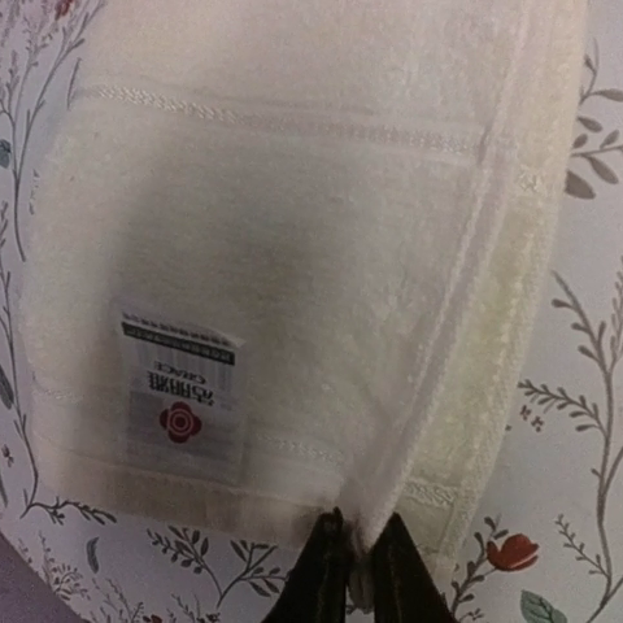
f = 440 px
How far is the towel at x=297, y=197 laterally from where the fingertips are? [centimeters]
Left 1.4 cm
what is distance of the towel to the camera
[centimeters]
9.7 cm
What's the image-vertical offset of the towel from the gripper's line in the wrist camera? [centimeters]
Up 6.7 cm
